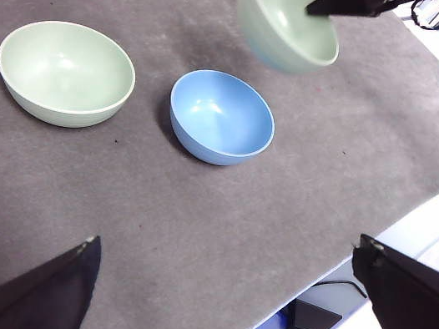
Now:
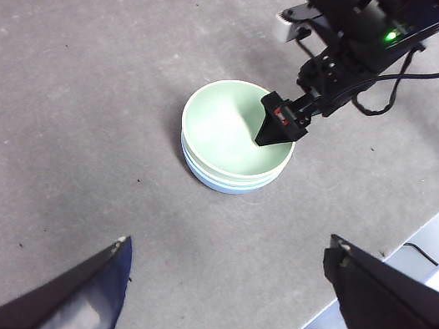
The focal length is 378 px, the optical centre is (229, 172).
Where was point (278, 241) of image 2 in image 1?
[257, 221]
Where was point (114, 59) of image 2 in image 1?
[100, 26]
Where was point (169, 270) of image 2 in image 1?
[142, 234]
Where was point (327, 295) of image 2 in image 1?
[305, 278]
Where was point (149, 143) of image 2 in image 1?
[131, 108]
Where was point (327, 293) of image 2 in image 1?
[305, 276]
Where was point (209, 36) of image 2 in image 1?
[197, 27]
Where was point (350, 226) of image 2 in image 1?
[324, 217]
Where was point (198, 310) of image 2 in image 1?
[171, 278]
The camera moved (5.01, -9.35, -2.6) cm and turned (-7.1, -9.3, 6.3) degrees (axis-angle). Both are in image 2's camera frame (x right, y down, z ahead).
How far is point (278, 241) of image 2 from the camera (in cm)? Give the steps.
Same point in image 1: (257, 221)
Lens distortion: small
Without the rotation = (257, 221) rotated by (7.1, 9.3, -6.3) degrees = (322, 168)
Parallax in y = 168 - 241 = -73 px
Pixels from centre = 168 - 172 = -4 px
Depth = (focal length * move down - pixels from centre * move ahead) / parallax = (378 * (-9.35) - (-4) * (-2.6)) / (-73) = (-3534.3 - 10.4) / (-73) = -3544.7 / (-73) = 48.6 cm
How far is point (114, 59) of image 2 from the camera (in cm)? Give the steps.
Same point in image 1: (100, 26)
Lens distortion: small
Without the rotation = (100, 26) rotated by (7.1, 9.3, -6.3) degrees = (143, -10)
Parallax in y = -10 - 59 = -69 px
Pixels from centre = -10 - 172 = -182 px
Depth = (focal length * move down - pixels from centre * move ahead) / parallax = (378 * (-9.35) - (-182) * (-2.6)) / (-69) = (-3534.3 - 473.2) / (-69) = -4007.5 / (-69) = 58.1 cm
